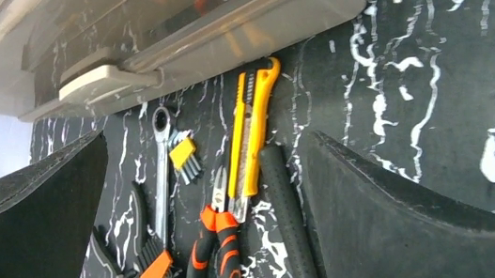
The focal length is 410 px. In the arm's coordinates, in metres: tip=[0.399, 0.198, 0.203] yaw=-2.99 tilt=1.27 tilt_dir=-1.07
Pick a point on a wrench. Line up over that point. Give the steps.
Wrench: at (162, 117)
Where the gripper would land: (406, 155)
Error right in the image: about -0.272 m
Error up in the image: about 0.061 m
Image right, in the arm's axes = (cos(yaw), sin(yaw)) = (cos(-2.99), sin(-2.99)) = (-0.989, -0.151)
Image up, in the arm's axes = (-sin(yaw), cos(yaw)) = (0.151, -0.989)
Move = error right * image right + error up * image up = -0.272 * (-0.989, -0.151) + 0.061 * (0.151, -0.989) = (0.278, -0.019) m
Target = tip + move = (0.399, 0.198) + (0.278, -0.019) = (0.677, 0.179) m
Distance to move = sqrt(0.278^2 + (-0.019)^2) = 0.279 m
Lined up before moving (within 0.02 m)? 0.279 >= 0.02, so no
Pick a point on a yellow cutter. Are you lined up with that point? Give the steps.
Yellow cutter: at (256, 82)
Where the gripper would land: (406, 155)
Error right in the image: about -0.114 m
Error up in the image: about 0.071 m
Image right, in the arm's axes = (cos(yaw), sin(yaw)) = (cos(-2.99), sin(-2.99)) = (-0.989, -0.151)
Image up, in the arm's axes = (-sin(yaw), cos(yaw)) = (0.151, -0.989)
Move = error right * image right + error up * image up = -0.114 * (-0.989, -0.151) + 0.071 * (0.151, -0.989) = (0.123, -0.053) m
Target = tip + move = (0.399, 0.198) + (0.123, -0.053) = (0.522, 0.145) m
Distance to move = sqrt(0.123^2 + (-0.053)^2) = 0.134 m
Lined up (within 0.02 m)? 0.134 >= 0.02, so no
